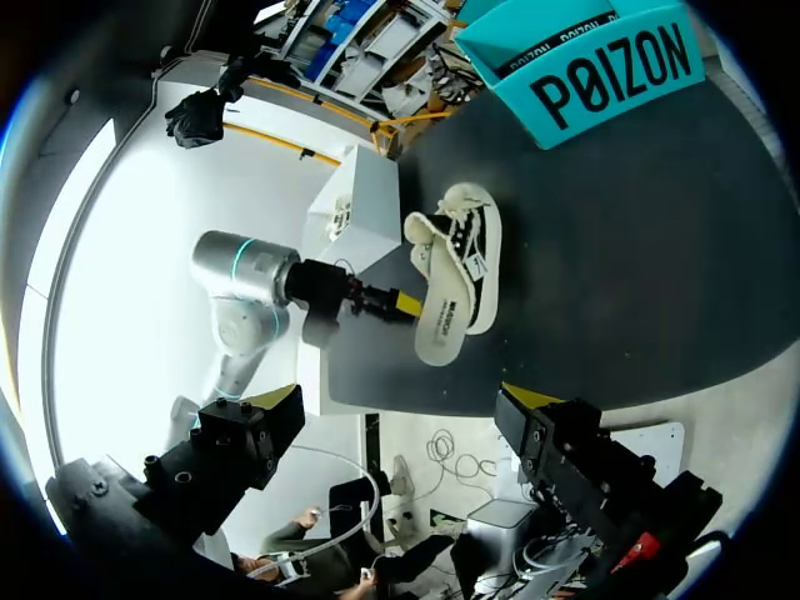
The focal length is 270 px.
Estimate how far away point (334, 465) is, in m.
1.551
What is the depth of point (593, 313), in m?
0.262
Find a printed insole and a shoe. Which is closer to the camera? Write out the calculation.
Printed insole: pixel (443, 324), depth ≈ 35.0 cm
Shoe: pixel (401, 484), depth ≈ 146.1 cm
Compare the depths: 35.0 < 146.1
Answer: printed insole
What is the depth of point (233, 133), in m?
1.469
